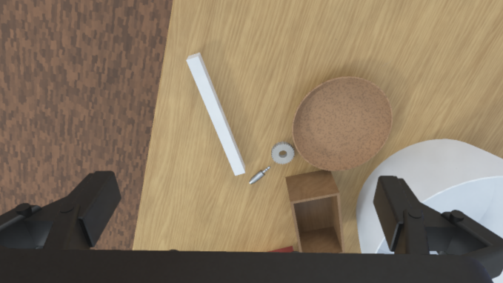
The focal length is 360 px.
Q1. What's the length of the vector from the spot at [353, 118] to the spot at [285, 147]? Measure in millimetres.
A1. 101

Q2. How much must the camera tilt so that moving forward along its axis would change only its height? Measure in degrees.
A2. 26

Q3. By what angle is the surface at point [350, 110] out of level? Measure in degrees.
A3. 0

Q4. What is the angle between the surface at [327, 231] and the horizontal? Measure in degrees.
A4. 89

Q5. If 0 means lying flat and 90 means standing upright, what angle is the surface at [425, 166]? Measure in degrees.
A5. 82

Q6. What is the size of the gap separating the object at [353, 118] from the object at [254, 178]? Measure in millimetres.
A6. 50

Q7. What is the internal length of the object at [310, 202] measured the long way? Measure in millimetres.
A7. 104

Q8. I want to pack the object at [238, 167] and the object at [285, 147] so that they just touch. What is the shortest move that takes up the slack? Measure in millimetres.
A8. 41

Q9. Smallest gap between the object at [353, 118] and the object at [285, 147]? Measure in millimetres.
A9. 9

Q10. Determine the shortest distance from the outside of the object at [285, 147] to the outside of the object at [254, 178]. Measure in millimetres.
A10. 11

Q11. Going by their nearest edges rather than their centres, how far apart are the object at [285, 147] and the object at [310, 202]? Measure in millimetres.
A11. 26

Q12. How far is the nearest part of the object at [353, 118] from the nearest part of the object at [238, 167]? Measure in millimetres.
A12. 77

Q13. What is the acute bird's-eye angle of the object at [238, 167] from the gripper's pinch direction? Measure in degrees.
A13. 72

